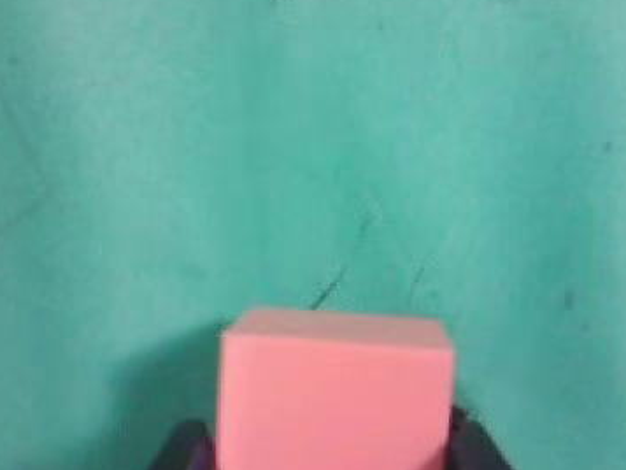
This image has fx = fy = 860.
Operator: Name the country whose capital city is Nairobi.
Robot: Kenya
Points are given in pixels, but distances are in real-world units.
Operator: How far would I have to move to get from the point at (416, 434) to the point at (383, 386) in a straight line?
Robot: 0.3 in.
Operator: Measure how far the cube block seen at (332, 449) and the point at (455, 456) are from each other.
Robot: 0.6 in.
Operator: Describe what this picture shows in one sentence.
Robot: A pink block sits at the bottom of the view, with dark gripper tips beside it, against a scuffed green surface.
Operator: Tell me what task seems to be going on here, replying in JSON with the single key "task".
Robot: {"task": "gripping or picking up a pink block on a green surface"}
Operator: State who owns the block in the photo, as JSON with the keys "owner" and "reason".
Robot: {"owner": null, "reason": "The photo can't show who owns the block, so I can't tell."}
